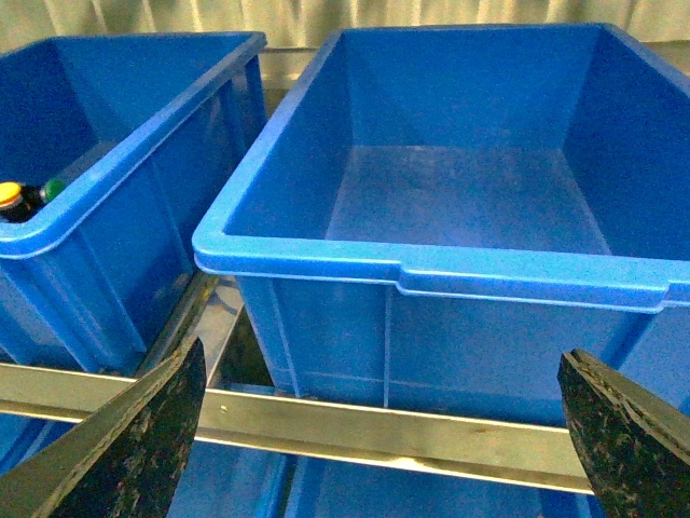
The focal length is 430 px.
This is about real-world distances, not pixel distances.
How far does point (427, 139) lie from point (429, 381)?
46.9 cm

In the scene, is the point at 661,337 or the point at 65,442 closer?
the point at 65,442

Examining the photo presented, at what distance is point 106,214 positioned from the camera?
0.315 m

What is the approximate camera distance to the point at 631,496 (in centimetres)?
7.7

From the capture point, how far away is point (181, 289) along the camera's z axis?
1.454ft

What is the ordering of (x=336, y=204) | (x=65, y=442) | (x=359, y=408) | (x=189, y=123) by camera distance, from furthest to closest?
(x=336, y=204) > (x=189, y=123) > (x=359, y=408) > (x=65, y=442)

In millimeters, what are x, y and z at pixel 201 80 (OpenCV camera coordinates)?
(-156, -199, 466)

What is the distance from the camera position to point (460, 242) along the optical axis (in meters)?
0.493

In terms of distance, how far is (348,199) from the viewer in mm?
572

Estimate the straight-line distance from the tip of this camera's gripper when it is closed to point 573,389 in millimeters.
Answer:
43

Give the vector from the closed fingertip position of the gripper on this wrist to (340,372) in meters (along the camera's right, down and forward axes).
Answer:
(-0.011, 0.056, 0.206)

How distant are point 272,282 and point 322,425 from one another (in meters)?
0.143

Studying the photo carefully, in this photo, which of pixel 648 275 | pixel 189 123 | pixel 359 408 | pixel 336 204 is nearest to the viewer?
pixel 648 275

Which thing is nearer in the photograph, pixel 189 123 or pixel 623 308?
pixel 623 308

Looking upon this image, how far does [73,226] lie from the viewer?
27.7 centimetres

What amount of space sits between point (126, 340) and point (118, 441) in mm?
331

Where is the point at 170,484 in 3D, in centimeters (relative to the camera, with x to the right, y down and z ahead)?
(-3.4, 4.4, 8.5)

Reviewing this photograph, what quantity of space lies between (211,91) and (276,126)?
16.6cm

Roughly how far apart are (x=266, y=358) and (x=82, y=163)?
23.54 inches

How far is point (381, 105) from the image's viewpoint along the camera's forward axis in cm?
65.1

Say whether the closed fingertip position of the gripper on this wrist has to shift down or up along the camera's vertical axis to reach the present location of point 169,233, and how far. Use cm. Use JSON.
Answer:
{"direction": "up", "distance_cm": 5.1}

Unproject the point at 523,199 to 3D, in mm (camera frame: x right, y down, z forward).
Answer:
(231, -82, 551)

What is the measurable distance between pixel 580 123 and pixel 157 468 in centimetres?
64.9

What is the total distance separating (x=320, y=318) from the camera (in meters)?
0.261

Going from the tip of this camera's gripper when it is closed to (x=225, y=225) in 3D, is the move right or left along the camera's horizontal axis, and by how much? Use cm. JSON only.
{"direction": "left", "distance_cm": 7.5}

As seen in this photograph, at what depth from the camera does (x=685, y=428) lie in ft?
0.229
